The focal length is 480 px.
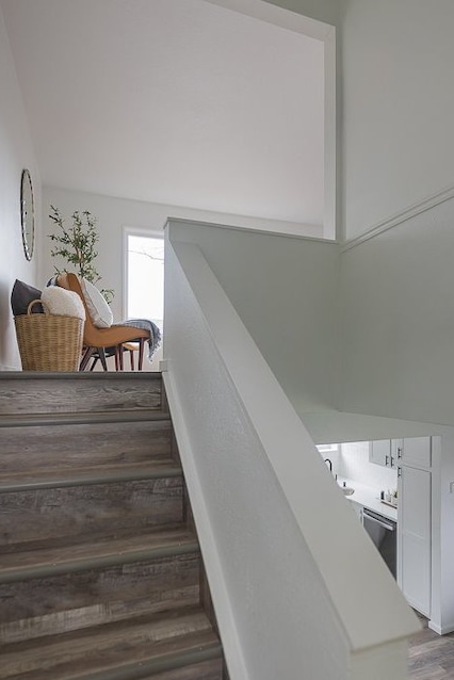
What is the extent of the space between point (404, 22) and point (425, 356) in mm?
1617

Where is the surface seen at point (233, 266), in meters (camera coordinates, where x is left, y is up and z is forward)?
(-0.04, 0.38, 2.56)

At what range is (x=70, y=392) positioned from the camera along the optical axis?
2.08 meters

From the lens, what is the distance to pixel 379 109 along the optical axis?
2515 millimetres

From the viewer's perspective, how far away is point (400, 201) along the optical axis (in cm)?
233

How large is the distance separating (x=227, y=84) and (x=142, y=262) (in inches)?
116

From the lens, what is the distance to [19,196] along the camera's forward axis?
4.04m

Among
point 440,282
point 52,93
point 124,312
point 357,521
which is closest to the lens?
point 357,521

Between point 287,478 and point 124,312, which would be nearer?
point 287,478

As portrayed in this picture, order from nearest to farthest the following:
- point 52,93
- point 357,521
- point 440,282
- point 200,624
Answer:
1. point 357,521
2. point 200,624
3. point 440,282
4. point 52,93

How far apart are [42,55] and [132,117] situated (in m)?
0.91

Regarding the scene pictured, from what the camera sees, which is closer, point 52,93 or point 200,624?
point 200,624

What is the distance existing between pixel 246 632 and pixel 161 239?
584 cm

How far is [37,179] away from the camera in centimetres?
531

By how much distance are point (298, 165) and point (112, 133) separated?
1.93 metres

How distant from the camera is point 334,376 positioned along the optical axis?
8.98ft

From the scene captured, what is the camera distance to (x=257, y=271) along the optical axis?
261 centimetres

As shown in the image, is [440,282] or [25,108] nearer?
[440,282]

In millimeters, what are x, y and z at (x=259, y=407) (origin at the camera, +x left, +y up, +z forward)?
(-85, -176, 1228)

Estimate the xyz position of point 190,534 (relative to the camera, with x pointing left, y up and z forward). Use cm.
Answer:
(12, -65, 158)

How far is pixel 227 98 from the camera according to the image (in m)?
4.03

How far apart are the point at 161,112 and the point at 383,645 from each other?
4.35 m

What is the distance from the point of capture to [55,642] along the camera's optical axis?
50.4 inches
